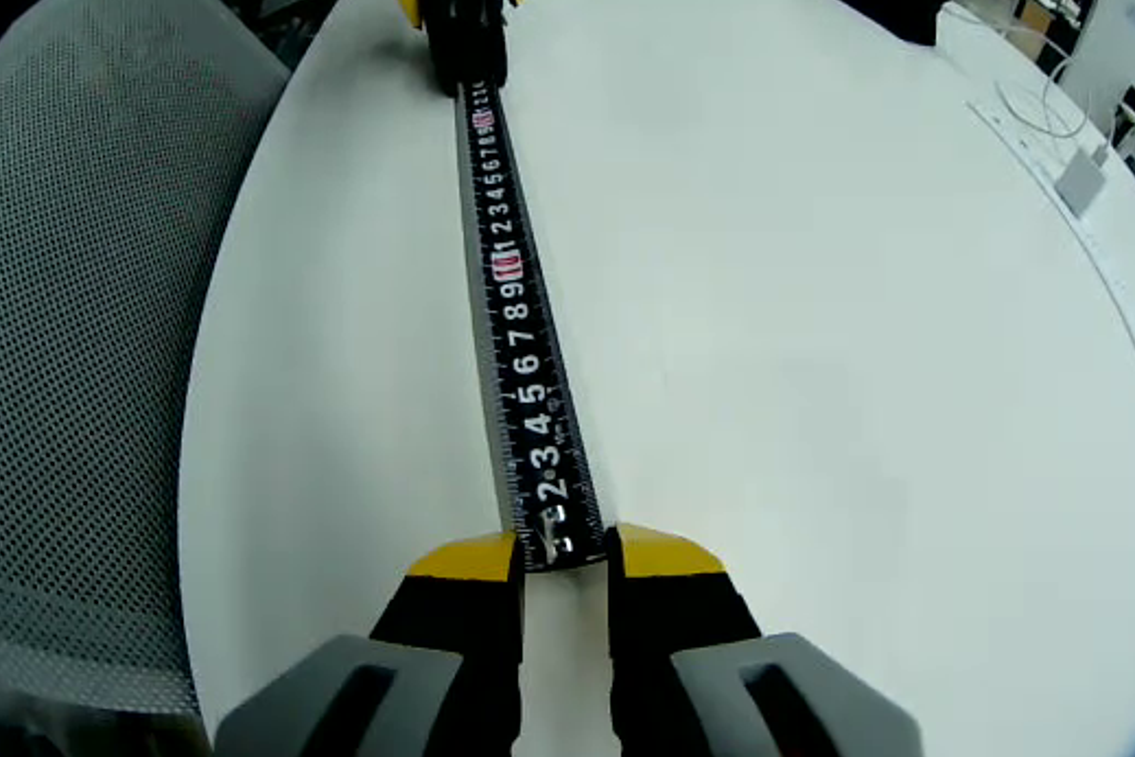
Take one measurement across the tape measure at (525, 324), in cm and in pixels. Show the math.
Actual span ≈ 2.6 cm
Opposite edges: (478, 336), (552, 318)
Span in pixels = √((552 − 478)² + (336 − 318)²) = 76 px
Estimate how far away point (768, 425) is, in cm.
13.9
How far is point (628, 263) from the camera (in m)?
0.177
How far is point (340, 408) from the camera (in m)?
0.151
